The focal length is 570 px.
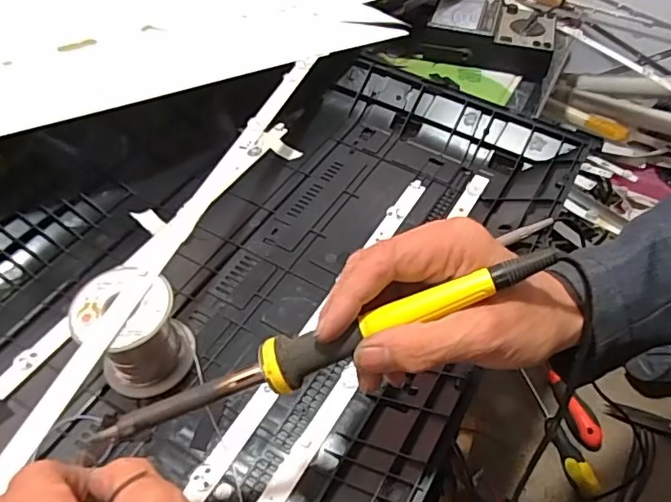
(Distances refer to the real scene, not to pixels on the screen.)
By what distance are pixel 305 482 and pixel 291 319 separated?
0.120 meters

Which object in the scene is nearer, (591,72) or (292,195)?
(292,195)

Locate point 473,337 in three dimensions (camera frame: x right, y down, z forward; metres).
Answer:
(0.066, 0.041, 0.268)

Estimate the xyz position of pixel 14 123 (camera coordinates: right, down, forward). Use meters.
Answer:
(-0.244, -0.099, 0.454)

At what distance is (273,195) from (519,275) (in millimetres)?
297

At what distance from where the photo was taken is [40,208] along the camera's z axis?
19.60 inches

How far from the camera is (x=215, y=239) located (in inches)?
19.33

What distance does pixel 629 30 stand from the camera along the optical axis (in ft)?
2.660

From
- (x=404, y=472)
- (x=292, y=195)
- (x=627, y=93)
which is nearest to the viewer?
(x=404, y=472)

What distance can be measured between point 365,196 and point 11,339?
0.297 metres

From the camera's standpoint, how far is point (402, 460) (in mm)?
349

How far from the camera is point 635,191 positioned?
890 millimetres

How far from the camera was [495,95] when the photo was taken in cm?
67.0

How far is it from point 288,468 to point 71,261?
25.2cm

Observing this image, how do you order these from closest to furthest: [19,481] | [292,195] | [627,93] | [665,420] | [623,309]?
[19,481] < [623,309] < [292,195] < [665,420] < [627,93]

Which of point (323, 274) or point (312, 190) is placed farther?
point (312, 190)

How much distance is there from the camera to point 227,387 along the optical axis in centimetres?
29.1

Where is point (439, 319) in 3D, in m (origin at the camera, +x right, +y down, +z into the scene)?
(0.051, 0.033, 0.274)

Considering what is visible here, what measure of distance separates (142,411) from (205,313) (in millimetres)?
151

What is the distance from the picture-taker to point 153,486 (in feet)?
0.837

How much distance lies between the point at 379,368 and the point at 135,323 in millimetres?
172

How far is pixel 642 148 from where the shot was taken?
2.836 ft

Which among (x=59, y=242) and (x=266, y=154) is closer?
(x=59, y=242)
